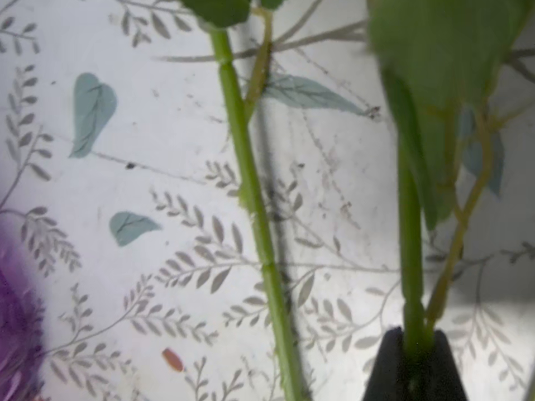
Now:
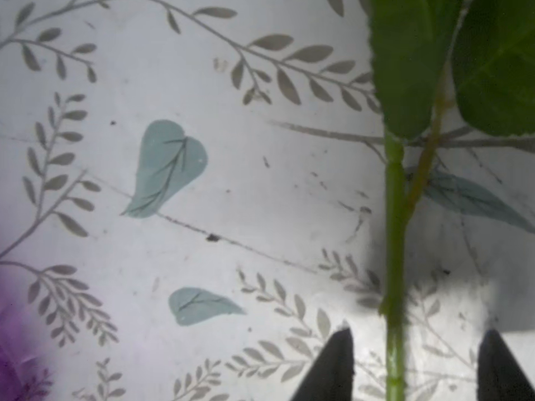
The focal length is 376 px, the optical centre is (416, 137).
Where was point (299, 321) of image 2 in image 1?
[200, 229]
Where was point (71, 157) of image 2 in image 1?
[32, 116]
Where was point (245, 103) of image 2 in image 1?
[134, 46]
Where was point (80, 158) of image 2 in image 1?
[37, 116]
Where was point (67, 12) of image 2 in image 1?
[15, 2]
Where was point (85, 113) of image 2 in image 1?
[36, 79]
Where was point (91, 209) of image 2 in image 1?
[50, 156]
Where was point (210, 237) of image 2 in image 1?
[128, 165]
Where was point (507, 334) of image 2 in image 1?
[360, 218]
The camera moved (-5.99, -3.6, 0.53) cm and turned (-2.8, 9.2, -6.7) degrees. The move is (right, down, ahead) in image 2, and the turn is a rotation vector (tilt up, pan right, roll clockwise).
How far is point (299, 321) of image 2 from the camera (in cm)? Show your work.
Same point in image 1: (200, 229)
Lens distortion: small, but non-square pixels can throw off triangulation
Depth by eye ≈ 10.7 cm
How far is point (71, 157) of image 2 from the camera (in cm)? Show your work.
Same point in image 1: (32, 116)
Lens distortion: small
With the camera's turn undone = (32, 116) rotated by (2.8, -9.2, 6.7) degrees = (-113, 32)
Shift in x = -113 − 71 = -184 px
Pixels from centre = -113 − 416 = -529 px
Depth = (focal length × move right − pixels from centre × move ahead) / shift = (376 × (-5.99) − (-529) × 0.53) / (-184) = (-2252.24 − (-280.37)) / (-184) = -1971.87 / (-184) = 10.7 cm
